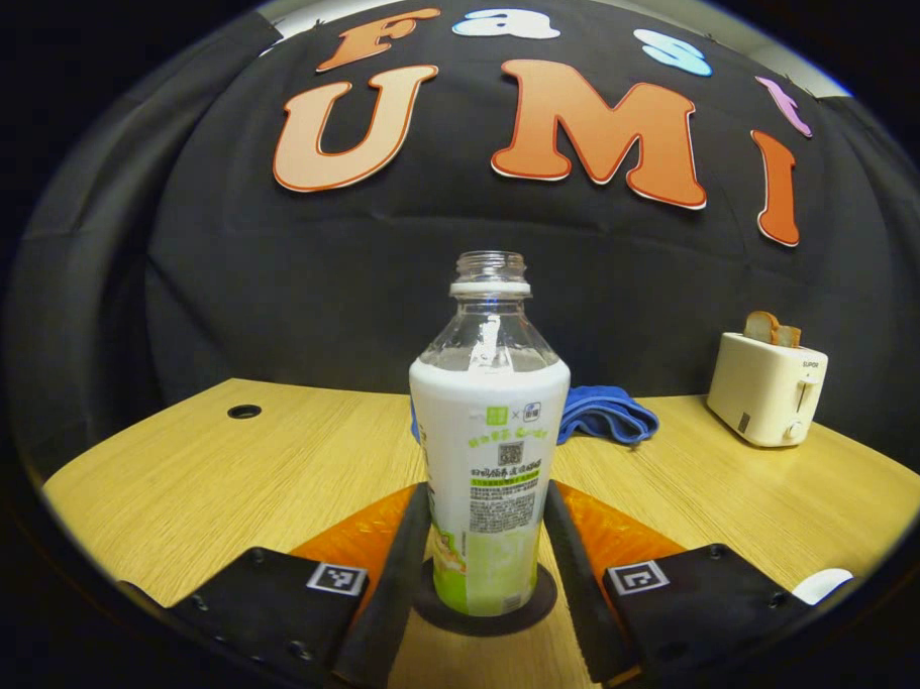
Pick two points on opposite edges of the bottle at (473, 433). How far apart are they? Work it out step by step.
Physical size ≈ 4.6 cm
Edge pixels: (419, 433), (556, 433)
Size in pixels = 556 - 419 = 137 px
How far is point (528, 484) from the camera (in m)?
0.10
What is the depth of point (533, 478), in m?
0.10
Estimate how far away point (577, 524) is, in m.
0.10
